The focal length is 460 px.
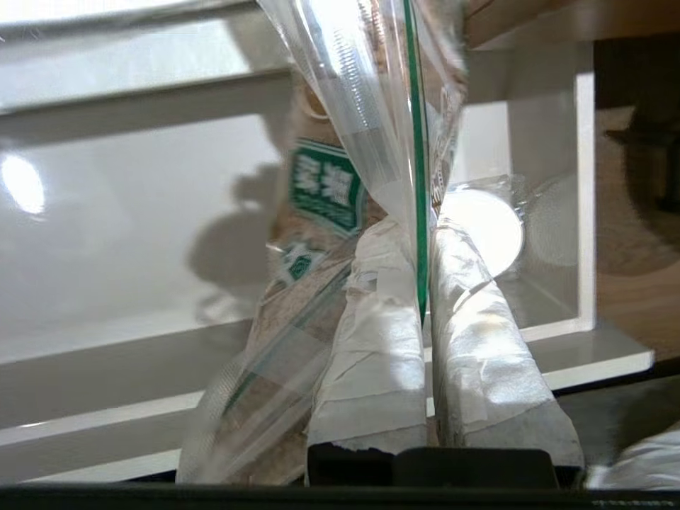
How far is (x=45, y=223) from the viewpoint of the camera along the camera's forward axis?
1.699 feet

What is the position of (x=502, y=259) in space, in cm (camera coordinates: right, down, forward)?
(18.8, 0.6, 51.5)

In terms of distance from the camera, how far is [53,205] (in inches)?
20.20

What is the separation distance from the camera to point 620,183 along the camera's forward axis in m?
0.951

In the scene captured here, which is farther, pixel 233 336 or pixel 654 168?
pixel 654 168

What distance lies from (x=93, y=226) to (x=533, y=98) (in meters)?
0.485

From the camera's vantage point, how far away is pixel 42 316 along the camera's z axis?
546mm

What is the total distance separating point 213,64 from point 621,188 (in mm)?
963

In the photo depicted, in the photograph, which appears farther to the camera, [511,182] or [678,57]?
[678,57]

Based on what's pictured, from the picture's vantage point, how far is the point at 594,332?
1.348 feet

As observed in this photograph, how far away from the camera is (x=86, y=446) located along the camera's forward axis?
402mm

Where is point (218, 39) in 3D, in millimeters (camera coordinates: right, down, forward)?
(-77, -137, 296)

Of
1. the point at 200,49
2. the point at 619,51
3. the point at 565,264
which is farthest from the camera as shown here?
the point at 619,51

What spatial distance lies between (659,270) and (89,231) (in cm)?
114.6

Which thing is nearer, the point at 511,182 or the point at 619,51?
the point at 511,182

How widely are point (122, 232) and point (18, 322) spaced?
163 mm

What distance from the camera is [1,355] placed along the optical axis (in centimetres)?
55.8

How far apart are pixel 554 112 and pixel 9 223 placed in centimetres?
56.9

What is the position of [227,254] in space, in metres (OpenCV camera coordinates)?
(-0.128, 0.000, 0.538)

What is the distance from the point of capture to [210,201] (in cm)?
52.1

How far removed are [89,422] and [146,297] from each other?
157 mm

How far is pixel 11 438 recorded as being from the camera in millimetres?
430

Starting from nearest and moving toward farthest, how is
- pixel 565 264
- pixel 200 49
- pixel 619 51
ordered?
1. pixel 200 49
2. pixel 565 264
3. pixel 619 51
